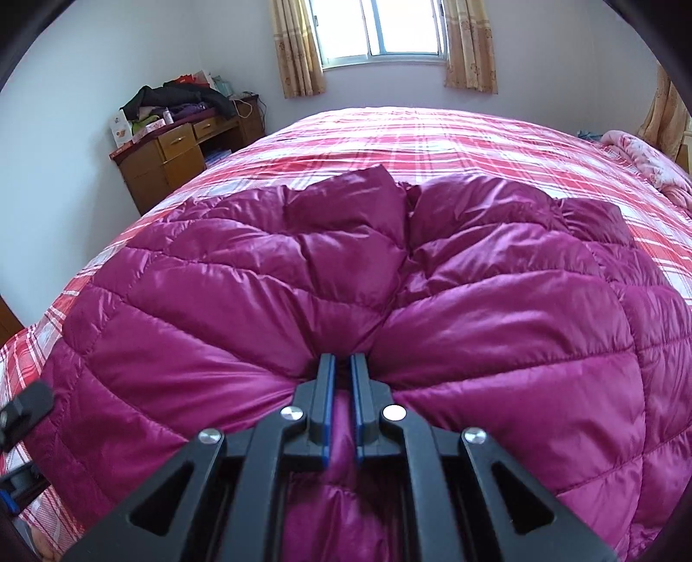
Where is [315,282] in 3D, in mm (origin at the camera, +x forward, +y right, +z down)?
(132, -11, -6)

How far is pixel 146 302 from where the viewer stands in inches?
5.10

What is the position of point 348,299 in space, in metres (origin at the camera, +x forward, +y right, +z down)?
(0.126, 0.005, 0.002)

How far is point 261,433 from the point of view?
67mm

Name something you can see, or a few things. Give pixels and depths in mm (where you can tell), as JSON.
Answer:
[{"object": "magenta puffer jacket", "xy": [475, 311], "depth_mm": 104}, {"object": "cluttered wooden cabinet", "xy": [172, 156], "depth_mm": 1172}, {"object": "red plaid bed", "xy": [432, 138], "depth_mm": 448}, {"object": "curtained window", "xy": [381, 30]}]

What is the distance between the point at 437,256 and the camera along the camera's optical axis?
0.446 ft

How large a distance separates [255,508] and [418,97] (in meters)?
2.065

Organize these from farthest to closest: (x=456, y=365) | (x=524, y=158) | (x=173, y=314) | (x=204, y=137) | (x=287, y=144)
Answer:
(x=204, y=137), (x=287, y=144), (x=524, y=158), (x=173, y=314), (x=456, y=365)

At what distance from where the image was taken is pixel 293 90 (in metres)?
1.507

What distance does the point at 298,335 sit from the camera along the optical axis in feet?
0.401

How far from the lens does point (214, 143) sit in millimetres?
1582

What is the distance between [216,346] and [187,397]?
2.8 centimetres

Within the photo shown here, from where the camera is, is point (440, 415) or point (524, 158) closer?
point (440, 415)

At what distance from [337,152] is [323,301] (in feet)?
1.256

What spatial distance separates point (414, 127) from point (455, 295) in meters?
0.627

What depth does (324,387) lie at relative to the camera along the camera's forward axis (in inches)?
3.69

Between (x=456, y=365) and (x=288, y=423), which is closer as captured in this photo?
(x=288, y=423)

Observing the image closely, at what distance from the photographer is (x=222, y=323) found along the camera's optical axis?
119mm
